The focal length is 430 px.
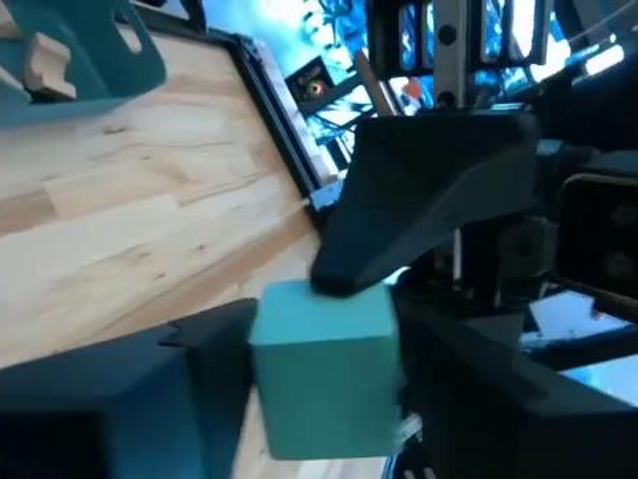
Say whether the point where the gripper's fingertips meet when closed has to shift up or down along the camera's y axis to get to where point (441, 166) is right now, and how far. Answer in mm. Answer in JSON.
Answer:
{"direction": "up", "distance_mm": 44}

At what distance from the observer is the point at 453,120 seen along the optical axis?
141mm

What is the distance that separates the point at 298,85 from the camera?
2.71m

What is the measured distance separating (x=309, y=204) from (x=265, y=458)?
1.502ft

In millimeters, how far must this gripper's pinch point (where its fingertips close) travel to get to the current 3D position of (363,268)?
16

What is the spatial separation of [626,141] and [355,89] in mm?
1983

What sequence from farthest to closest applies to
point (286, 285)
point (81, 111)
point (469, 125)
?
point (81, 111)
point (469, 125)
point (286, 285)

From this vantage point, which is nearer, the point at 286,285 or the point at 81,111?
the point at 286,285

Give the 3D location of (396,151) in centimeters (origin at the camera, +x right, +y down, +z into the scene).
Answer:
(2.6, -3.0, 15.1)

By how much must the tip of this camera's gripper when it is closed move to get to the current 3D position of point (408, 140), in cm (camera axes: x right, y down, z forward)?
(2.8, -5.4, 3.9)

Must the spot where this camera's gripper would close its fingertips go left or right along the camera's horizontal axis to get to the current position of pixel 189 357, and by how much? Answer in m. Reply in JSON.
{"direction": "left", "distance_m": 0.022}

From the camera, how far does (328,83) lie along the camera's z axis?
8.714ft

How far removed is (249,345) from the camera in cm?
9.0

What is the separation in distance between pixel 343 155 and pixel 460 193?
2.92 metres

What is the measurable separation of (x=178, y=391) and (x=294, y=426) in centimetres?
4.4

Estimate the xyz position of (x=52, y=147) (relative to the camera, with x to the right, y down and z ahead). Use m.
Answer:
(-0.243, -0.084, 0.375)

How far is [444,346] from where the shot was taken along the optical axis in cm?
8.0

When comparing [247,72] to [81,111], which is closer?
[81,111]

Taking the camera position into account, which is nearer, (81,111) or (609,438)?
(609,438)

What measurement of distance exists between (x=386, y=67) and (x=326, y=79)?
2.67 meters

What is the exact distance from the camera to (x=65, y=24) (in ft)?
1.43

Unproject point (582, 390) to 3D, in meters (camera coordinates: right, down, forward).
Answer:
(0.038, 0.022, 0.064)

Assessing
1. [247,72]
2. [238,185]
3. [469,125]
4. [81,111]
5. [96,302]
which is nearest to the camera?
[469,125]

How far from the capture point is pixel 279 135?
2.574 feet

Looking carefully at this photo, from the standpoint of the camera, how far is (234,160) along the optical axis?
2.101 ft

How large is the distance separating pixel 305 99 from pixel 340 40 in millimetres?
2199

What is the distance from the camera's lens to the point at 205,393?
0.07 meters
